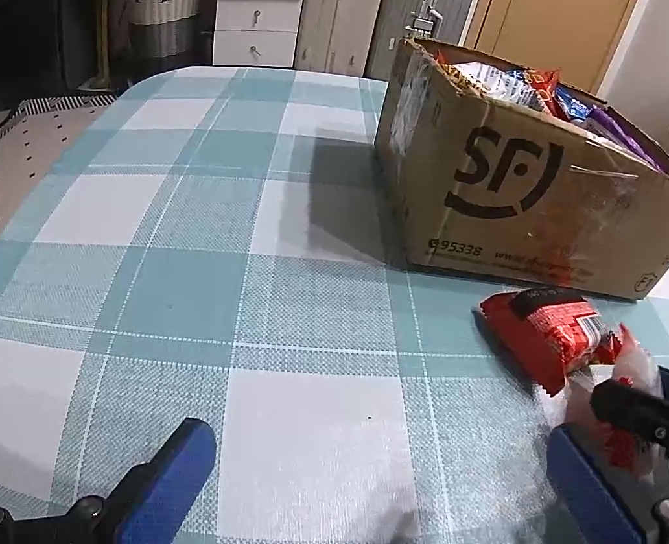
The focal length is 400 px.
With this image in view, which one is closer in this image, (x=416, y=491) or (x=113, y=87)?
(x=416, y=491)

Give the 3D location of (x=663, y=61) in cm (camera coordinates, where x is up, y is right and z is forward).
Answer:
(125.2, 175.5, 141.8)

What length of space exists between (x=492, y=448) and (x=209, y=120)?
0.333m

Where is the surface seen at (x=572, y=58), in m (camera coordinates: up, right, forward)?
(1.318, 1.351, 1.816)

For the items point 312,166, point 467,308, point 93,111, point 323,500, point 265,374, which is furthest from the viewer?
point 93,111

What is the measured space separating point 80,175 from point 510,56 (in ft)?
7.505

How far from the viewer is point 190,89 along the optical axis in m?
0.384

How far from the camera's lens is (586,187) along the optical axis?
172 mm

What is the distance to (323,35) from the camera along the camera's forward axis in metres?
1.411

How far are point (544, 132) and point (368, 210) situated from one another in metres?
0.130

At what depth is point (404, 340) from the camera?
0.191 metres

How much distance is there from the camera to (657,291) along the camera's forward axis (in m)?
0.257

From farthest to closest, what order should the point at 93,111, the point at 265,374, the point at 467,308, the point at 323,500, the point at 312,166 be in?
1. the point at 93,111
2. the point at 312,166
3. the point at 467,308
4. the point at 265,374
5. the point at 323,500

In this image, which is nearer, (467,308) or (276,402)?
(276,402)

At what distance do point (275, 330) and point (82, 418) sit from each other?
0.100 meters

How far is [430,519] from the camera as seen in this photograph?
129 millimetres

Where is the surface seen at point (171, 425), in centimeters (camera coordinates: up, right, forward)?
(-6.0, -6.8, 14.4)

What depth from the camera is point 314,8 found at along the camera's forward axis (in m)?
1.326

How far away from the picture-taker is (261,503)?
12.7cm

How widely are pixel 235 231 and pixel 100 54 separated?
192.7 centimetres

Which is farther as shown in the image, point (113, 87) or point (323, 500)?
point (113, 87)

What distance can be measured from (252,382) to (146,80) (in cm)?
41.1

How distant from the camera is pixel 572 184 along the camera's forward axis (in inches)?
6.78
